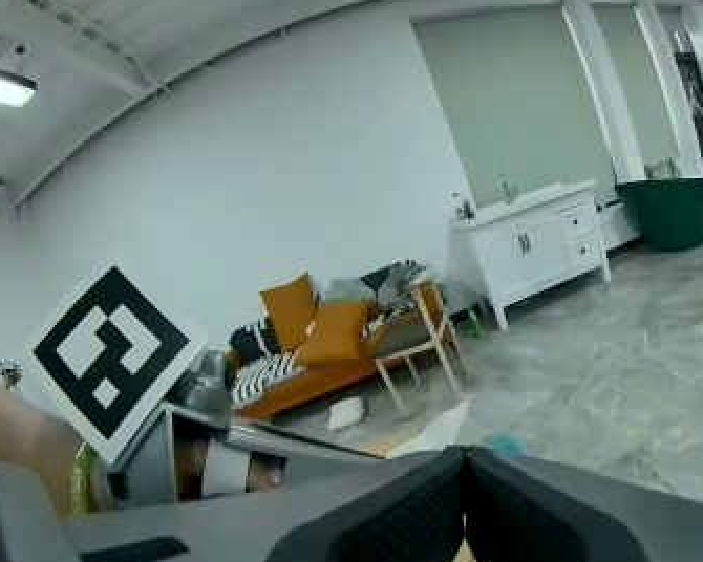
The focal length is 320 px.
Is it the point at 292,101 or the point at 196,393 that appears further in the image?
the point at 292,101

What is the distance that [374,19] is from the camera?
220.9 centimetres

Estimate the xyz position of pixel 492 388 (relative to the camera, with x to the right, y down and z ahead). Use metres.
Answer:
(0.680, 0.555, 1.424)

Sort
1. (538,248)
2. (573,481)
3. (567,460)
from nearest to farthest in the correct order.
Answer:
1. (573,481)
2. (567,460)
3. (538,248)

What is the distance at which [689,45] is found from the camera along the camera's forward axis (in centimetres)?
180.7

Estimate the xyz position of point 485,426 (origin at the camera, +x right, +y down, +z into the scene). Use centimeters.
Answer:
(54.3, 63.8, 119.1)

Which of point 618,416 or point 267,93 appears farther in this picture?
point 267,93

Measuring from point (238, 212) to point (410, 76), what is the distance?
1.683 metres

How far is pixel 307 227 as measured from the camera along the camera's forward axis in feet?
8.194

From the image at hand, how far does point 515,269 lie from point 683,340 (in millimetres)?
1141

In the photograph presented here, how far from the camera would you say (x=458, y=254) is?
237.8 centimetres

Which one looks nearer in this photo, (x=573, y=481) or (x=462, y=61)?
(x=573, y=481)

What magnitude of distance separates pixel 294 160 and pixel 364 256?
905 millimetres

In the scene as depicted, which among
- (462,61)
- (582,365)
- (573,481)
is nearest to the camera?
(573,481)

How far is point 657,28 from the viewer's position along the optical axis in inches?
68.75

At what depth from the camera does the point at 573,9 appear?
1942 mm

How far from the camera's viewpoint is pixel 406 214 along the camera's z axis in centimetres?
239.1

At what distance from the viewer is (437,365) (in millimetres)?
1955

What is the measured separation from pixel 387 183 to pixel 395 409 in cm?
161.5

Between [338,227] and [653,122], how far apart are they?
330.5 cm

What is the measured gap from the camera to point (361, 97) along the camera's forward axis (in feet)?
7.586

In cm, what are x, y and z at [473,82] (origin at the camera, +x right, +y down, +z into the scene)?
(89.0, -167.2, 225.2)

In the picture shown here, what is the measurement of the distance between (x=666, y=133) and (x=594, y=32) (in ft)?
4.337
